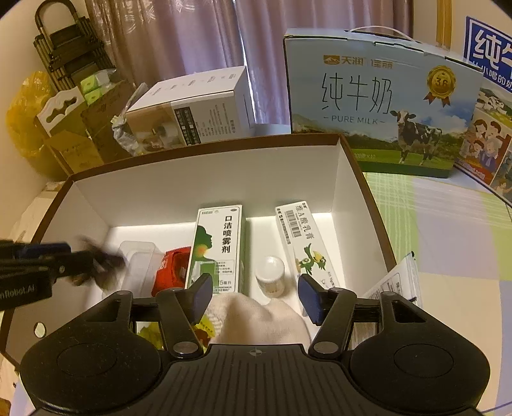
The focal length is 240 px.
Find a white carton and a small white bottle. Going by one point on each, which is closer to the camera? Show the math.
White carton: pixel (304, 246), depth ~ 24.4 cm
Small white bottle: pixel (271, 278), depth ~ 20.5 cm
Depths: 20.5 < 24.4
Closer: small white bottle
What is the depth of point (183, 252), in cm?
27.2
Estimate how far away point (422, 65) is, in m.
0.186
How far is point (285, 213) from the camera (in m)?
0.273
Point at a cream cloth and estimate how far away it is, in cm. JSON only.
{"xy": [256, 320], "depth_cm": 17.9}
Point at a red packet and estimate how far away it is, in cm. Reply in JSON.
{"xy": [171, 268], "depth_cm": 25.0}
